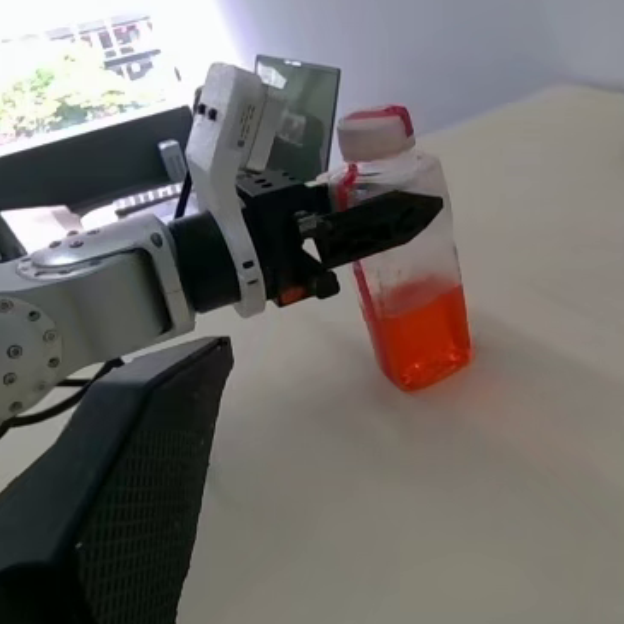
Tell me if the ribbed white cap is wider than 4cm.
Answer: No.
Compute the real length of the ribbed white cap. Round it.
Answer: close to 4cm
How distant is the bottle seen at 409,284 from the ribbed white cap seen at 371,132? Round it.
Answer: I get 9cm.
